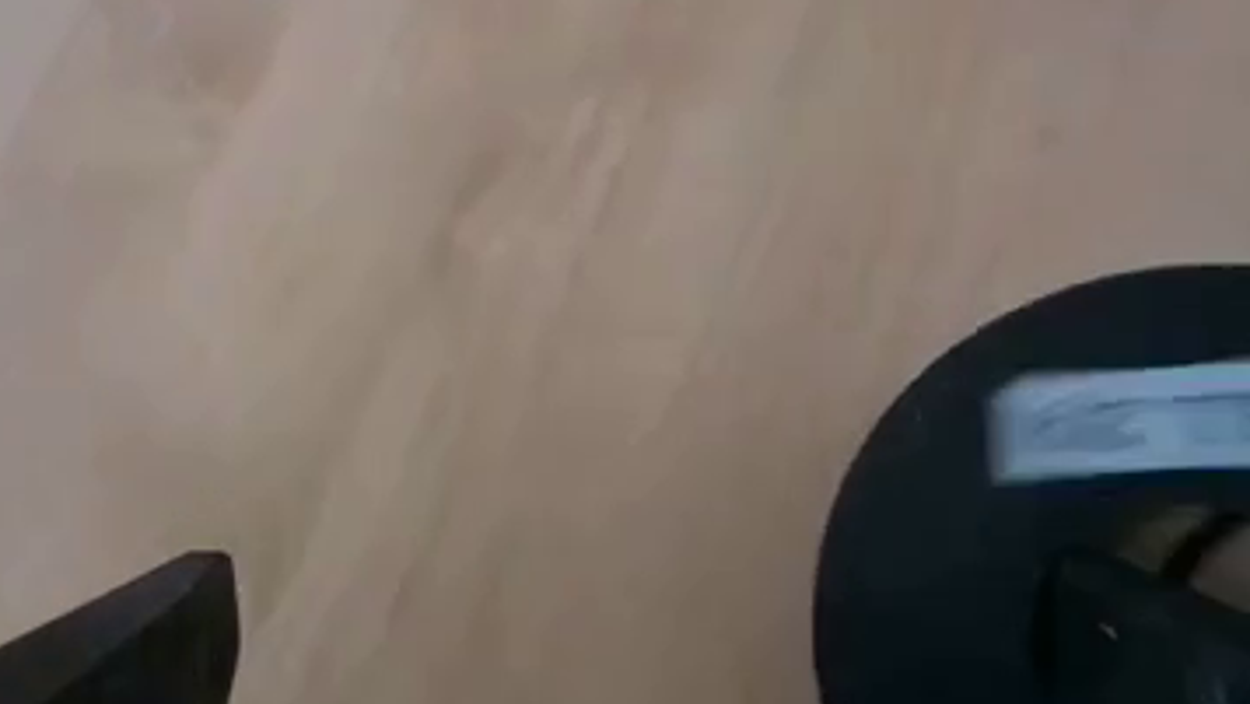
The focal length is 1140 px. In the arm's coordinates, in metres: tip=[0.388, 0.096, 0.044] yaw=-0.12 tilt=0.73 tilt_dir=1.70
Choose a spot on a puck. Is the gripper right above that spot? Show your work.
Puck: at (950, 562)
Going straight down, the gripper lands at: (683, 664)
Offset right in the image: about 0.029 m
Offset up in the image: about 0.003 m
Image right, in the arm's axes = (cos(yaw), sin(yaw)) = (cos(-0.12), sin(-0.12)) = (0.993, -0.120)
Image up, in the arm's axes = (-sin(yaw), cos(yaw)) = (0.120, 0.993)
Move = offset right * image right + offset up * image up = 0.029 * (0.993, -0.120) + 0.003 * (0.120, 0.993) = (0.029, -0.001) m
New position = tip + move = (0.388, 0.096) + (0.029, -0.001) = (0.417, 0.095) m
Distance to move = sqrt(0.029^2 + (-0.001)^2) = 0.029 m
Lined up (within 0.02 m)? 0.029 >= 0.02, so no
